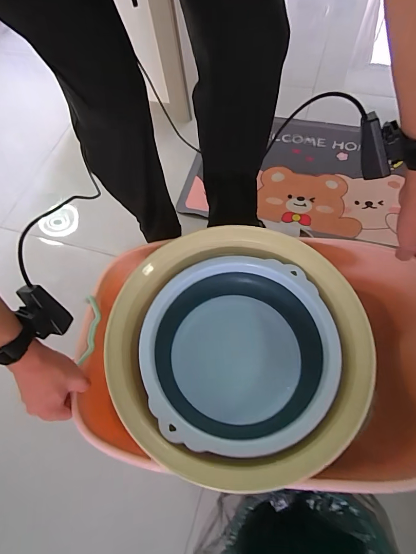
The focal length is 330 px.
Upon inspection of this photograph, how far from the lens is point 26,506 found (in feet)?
2.478

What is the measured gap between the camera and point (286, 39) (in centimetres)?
42.3

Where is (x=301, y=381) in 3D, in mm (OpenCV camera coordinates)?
(152, 171, 531)

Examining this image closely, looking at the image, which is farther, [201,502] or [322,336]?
[201,502]

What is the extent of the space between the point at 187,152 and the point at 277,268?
0.617 metres

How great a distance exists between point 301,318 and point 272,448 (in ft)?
0.673

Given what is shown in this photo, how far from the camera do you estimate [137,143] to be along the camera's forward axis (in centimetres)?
47.7

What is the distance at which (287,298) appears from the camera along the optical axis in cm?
55.0

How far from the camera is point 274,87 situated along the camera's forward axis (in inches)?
18.43

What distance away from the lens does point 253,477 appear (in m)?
0.404

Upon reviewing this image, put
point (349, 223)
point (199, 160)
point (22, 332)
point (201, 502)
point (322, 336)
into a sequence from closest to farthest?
point (22, 332)
point (322, 336)
point (201, 502)
point (349, 223)
point (199, 160)

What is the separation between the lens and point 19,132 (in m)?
1.552

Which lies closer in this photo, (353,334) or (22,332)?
(22,332)

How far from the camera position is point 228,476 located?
0.408 metres

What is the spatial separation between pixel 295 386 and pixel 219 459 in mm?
197

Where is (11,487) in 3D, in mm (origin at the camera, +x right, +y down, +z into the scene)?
(-466, 499, 770)

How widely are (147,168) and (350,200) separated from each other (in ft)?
2.084

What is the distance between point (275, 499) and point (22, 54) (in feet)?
6.663

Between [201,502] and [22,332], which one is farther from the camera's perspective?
[201,502]

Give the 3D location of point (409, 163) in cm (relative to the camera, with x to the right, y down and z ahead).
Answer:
(22.4, -12.6, 36.1)

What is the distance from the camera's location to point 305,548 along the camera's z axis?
559 millimetres

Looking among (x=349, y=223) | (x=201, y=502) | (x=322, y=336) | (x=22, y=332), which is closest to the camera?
(x=22, y=332)

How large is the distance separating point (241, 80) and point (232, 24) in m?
0.065
